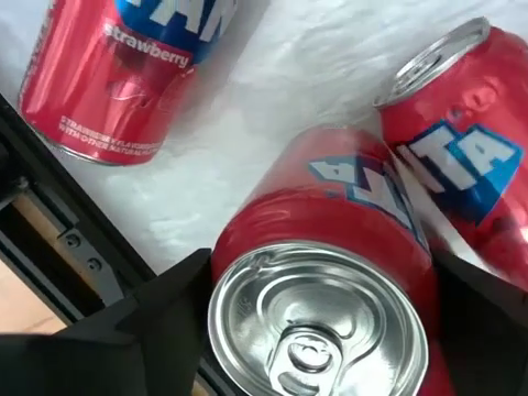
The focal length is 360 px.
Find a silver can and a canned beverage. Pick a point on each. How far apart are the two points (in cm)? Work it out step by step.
Silver can: at (318, 331), depth ≈ 8.1 cm
Canned beverage: at (122, 48), depth ≈ 13.4 cm
Gap in the image plane ≈ 11.1 cm
Depth gap = 13.4 − 8.1 = 5.3 cm
Straight-line distance = √(gap in the image plane² + depth gap²) = √(11.1² + 5.3²) = 12.3 cm
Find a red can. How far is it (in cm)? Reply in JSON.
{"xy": [484, 132], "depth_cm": 13.0}
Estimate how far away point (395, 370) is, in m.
0.082
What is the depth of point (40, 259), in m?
0.238
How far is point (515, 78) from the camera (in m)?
0.126
